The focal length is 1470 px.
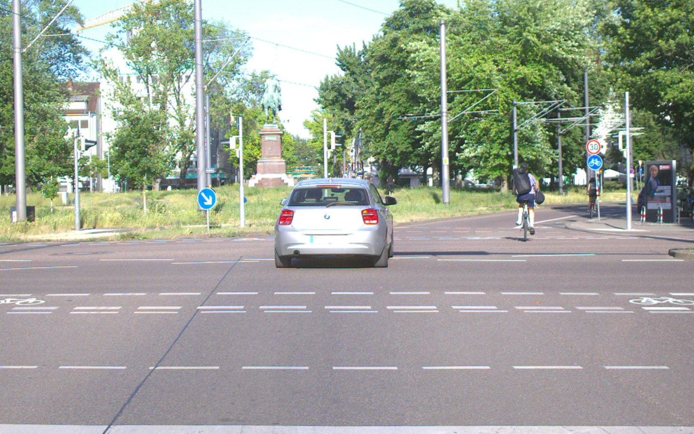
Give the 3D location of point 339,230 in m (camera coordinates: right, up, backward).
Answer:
(-0.12, -0.20, -21.83)

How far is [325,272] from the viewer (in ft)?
70.8

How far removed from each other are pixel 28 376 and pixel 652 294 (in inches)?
362

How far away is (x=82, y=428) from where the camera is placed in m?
8.75

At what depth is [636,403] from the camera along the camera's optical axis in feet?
32.4

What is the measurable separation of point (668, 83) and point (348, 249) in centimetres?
3578

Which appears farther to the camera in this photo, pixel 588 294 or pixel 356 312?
pixel 588 294

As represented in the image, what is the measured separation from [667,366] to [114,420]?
15.8 ft

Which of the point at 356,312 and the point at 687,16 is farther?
the point at 687,16

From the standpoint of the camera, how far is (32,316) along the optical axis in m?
15.4

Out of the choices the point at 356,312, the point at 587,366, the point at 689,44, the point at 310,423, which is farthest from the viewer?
the point at 689,44

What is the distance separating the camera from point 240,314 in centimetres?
1545

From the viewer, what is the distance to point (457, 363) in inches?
466

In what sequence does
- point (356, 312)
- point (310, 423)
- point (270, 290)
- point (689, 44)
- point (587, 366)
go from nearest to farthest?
point (310, 423) → point (587, 366) → point (356, 312) → point (270, 290) → point (689, 44)

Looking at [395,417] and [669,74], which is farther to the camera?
[669,74]

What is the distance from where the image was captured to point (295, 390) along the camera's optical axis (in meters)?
10.4

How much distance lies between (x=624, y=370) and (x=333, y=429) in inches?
137

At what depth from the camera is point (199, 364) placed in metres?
11.7

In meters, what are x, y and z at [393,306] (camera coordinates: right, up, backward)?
(0.51, -0.99, -16.32)

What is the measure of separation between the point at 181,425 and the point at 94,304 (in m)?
7.84

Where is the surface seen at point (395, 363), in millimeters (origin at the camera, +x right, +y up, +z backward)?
(392, -1174, -11869)

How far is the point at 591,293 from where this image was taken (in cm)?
1795

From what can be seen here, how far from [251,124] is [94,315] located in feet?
103
